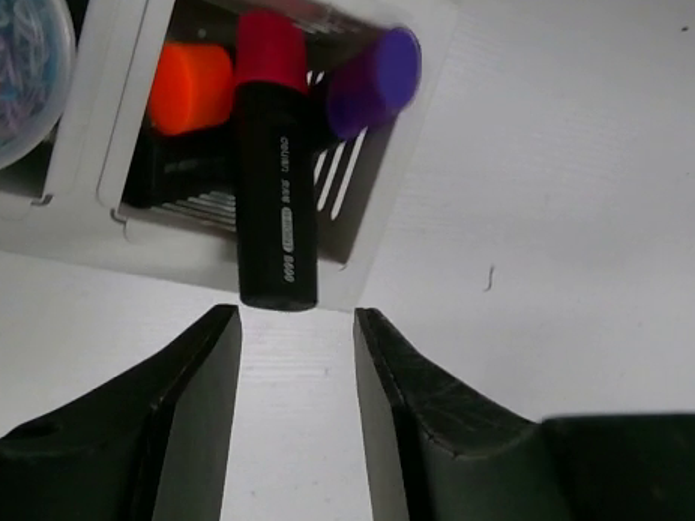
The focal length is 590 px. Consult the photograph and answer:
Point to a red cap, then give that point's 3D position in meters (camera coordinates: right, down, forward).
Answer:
[270, 50], at (-0.022, -0.059, 0.163)

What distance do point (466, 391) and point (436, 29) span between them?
0.128 meters

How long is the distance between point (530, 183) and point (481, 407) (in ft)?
1.079

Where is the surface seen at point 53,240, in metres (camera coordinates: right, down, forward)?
(-0.080, -0.005, 0.154)

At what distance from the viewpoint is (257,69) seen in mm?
158

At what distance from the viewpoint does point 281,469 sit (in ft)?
1.247

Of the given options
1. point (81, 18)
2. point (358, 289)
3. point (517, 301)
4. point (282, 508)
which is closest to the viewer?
point (81, 18)

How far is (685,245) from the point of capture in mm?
478

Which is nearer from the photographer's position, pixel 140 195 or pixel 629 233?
pixel 140 195

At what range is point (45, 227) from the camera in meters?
0.152

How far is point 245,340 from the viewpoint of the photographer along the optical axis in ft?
1.107

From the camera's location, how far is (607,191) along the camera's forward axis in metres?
0.421

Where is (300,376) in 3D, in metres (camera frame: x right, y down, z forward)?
(-0.029, 0.071, 0.363)

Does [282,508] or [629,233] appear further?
[629,233]

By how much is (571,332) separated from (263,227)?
37.0 centimetres

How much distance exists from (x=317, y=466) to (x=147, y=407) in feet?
1.089

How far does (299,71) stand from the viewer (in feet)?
0.541

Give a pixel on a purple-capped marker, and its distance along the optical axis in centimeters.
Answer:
(374, 81), 15.9 centimeters

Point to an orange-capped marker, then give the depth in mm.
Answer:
(191, 87), 170 mm

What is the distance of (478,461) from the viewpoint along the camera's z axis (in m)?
0.044
